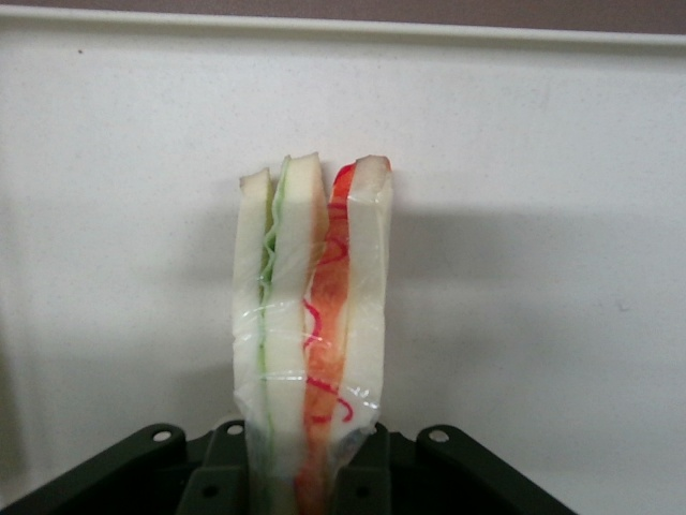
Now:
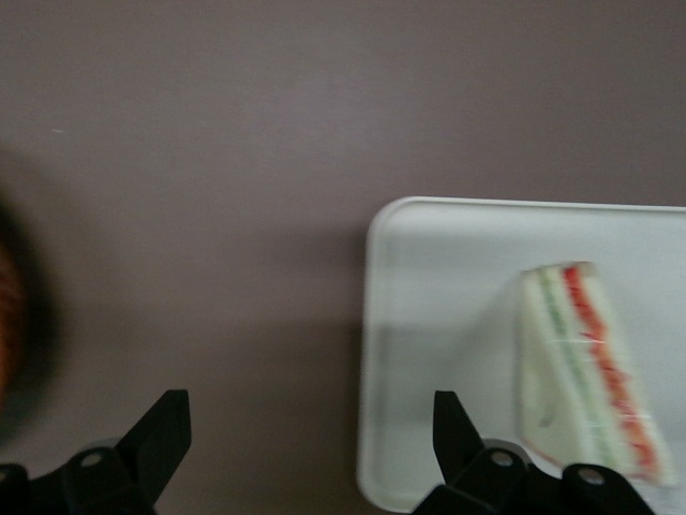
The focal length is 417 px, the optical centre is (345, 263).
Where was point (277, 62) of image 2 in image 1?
out of view
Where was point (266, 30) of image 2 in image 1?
out of view
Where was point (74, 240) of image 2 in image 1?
out of view
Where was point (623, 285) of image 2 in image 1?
[445, 199]
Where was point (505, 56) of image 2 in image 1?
out of view
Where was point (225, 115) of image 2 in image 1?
out of view
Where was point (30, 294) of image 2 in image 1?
out of view
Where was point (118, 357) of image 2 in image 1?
out of view
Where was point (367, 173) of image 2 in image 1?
out of view
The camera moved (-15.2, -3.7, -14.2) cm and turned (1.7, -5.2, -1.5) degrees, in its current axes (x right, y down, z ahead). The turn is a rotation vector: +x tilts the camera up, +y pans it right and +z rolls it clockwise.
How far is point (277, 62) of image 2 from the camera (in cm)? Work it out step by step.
Match in image 1: out of view, so can't triangulate
Depth by eye ~ 29.8 cm
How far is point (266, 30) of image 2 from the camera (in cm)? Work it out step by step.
Match in image 1: out of view, so can't triangulate
Depth by eye ~ 29.4 cm
